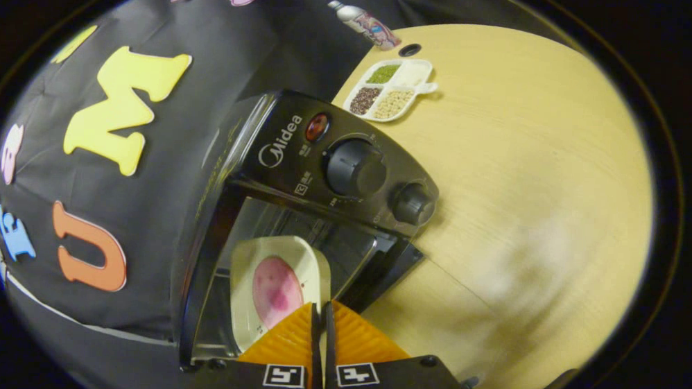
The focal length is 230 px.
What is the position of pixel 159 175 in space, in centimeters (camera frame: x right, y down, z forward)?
(-42.2, -6.4, 38.4)

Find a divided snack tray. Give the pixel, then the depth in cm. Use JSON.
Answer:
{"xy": [389, 90], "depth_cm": 33.1}

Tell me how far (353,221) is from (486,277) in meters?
0.14

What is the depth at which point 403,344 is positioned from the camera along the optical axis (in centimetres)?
18.0

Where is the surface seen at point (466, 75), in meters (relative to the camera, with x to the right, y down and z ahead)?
(0.182, -0.201, 0.246)

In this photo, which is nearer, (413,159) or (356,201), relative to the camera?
(356,201)

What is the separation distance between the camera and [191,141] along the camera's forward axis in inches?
15.95

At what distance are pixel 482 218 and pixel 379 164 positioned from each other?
14.0 centimetres

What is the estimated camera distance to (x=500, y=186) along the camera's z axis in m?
0.18

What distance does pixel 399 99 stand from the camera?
0.31m

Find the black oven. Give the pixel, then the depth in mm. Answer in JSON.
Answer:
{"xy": [303, 171], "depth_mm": 115}

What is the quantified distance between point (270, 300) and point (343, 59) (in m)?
0.66

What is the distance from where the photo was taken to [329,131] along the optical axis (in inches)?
4.46

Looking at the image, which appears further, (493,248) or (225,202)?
(493,248)

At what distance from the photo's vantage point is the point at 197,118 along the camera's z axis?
1.295 feet

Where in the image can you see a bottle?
(362,21)

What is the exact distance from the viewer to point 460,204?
0.693ft

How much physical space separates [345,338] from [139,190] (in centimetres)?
56.2

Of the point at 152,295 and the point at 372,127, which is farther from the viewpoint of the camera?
the point at 152,295

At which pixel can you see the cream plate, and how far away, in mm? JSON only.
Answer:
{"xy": [247, 274], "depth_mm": 192}

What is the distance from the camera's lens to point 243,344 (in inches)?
6.60
